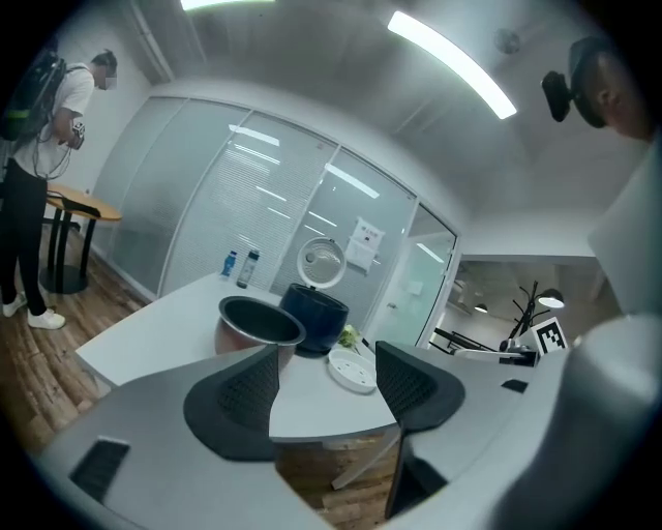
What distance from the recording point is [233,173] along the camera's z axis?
1.256m

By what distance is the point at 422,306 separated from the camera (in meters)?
2.063

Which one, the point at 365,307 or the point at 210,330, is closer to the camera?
the point at 210,330

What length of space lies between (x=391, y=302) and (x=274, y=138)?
298.1 centimetres

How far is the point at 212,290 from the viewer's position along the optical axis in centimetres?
66.8

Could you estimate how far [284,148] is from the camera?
135.4 cm

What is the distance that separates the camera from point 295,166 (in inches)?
54.73

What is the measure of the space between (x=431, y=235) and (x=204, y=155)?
9.597 feet

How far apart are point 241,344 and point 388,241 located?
1.679m

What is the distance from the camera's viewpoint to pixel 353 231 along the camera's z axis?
1.564 metres

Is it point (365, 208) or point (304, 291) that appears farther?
point (365, 208)

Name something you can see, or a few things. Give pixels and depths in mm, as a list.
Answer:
- pot (259, 322): 457 mm

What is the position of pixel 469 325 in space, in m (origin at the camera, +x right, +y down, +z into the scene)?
(4.217, 1.763, 3.670)

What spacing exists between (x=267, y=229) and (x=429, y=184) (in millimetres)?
2107

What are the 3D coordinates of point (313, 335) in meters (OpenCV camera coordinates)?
(-0.057, 0.239, 0.519)

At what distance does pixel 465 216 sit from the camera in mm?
1951

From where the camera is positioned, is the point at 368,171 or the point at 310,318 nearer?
the point at 310,318

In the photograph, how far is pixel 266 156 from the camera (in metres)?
1.318
